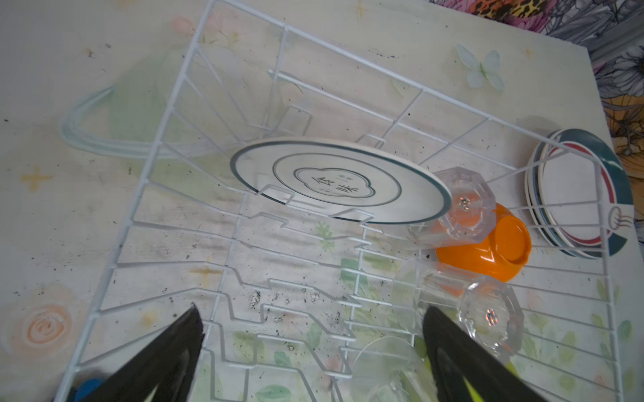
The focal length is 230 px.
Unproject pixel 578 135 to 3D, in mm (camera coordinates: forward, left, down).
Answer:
(382, -449, -91)

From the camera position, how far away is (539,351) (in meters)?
0.339

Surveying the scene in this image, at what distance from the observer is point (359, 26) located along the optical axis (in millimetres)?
363

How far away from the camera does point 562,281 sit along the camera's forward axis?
14.77 inches

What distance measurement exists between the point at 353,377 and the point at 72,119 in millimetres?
411

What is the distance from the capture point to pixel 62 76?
246 mm

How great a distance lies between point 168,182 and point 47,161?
0.112 metres

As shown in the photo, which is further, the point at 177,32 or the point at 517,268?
the point at 177,32

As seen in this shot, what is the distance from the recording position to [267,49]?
314 millimetres

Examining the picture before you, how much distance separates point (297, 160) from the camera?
0.536 feet

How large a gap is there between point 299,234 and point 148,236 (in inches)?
6.38

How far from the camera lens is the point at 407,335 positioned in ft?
0.954

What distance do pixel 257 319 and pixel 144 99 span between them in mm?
269

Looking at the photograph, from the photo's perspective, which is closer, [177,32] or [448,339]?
[448,339]

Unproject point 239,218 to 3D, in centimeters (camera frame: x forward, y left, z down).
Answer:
(26.5, 8.7, 2.7)

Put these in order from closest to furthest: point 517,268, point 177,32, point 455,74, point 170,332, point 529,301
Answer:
point 170,332 < point 517,268 < point 177,32 < point 529,301 < point 455,74

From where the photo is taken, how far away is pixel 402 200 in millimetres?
186

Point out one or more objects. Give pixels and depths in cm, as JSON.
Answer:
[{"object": "plate", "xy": [334, 181], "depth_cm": 19.1}]
